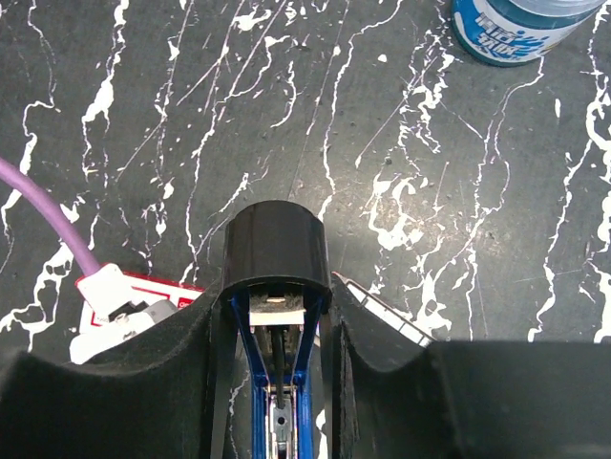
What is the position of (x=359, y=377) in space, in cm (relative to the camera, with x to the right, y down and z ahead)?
(0.9, 2.4, 6.7)

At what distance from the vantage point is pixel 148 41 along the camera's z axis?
0.807 ft

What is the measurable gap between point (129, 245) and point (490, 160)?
8.46 inches

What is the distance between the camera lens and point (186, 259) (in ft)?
0.795

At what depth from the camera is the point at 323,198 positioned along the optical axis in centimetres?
23.9

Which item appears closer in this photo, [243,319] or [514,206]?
[243,319]

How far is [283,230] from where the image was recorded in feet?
0.420

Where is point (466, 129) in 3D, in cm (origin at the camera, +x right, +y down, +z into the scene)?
(9.1, -5.7, 23.6)

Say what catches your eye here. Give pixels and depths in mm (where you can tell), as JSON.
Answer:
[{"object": "blue-and-white round container", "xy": [516, 27], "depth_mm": 196}, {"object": "red-and-white staple box", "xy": [157, 285], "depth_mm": 229}, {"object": "silvery strip", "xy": [384, 310]}]

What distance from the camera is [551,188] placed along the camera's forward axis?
0.233 metres

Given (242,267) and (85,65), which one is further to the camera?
(85,65)

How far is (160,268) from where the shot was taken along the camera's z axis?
24.3 centimetres

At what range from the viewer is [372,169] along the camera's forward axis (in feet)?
0.781

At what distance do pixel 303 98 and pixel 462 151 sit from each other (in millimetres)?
96

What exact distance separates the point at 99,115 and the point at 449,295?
231 mm

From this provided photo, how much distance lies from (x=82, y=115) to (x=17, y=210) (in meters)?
0.071

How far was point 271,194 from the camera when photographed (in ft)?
0.789
